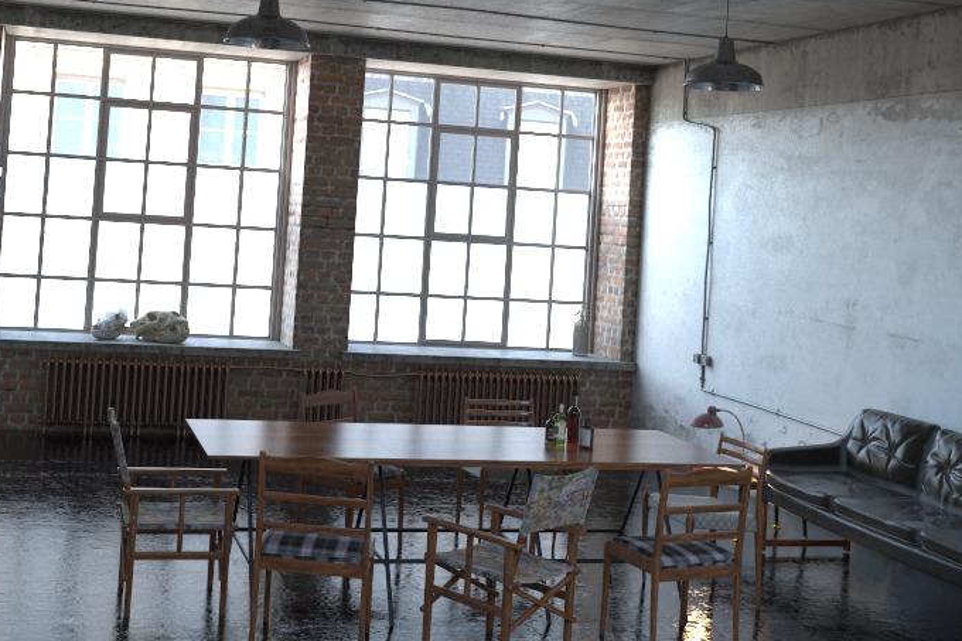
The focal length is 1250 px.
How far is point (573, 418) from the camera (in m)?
7.516
